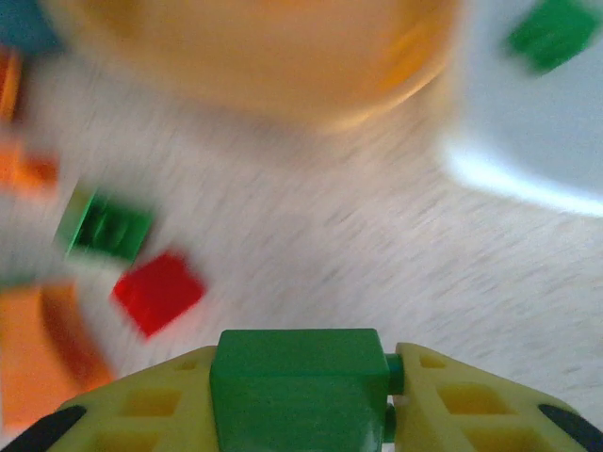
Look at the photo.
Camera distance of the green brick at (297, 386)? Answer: 7.5 cm
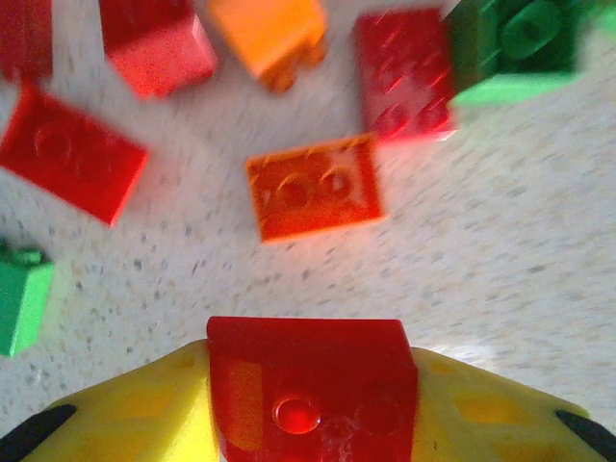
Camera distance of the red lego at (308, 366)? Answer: 7.5 cm
